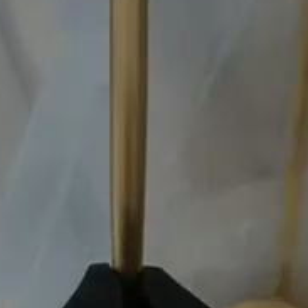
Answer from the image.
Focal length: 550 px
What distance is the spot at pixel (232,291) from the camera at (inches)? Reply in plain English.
Looking through the camera, the spot at pixel (232,291) is about 8.1 in away.
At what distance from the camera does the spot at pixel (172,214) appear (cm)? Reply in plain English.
The camera sees the spot at pixel (172,214) at a depth of 20.6 cm.
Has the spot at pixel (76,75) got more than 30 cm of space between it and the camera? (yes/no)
no
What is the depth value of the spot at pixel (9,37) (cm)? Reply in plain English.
In camera coordinates, the spot at pixel (9,37) has a depth of 20.9 cm.
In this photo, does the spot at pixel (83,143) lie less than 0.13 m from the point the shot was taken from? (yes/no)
no
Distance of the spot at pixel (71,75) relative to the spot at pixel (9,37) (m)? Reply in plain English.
The estimated distance from the spot at pixel (71,75) to the spot at pixel (9,37) is 0.029 m.
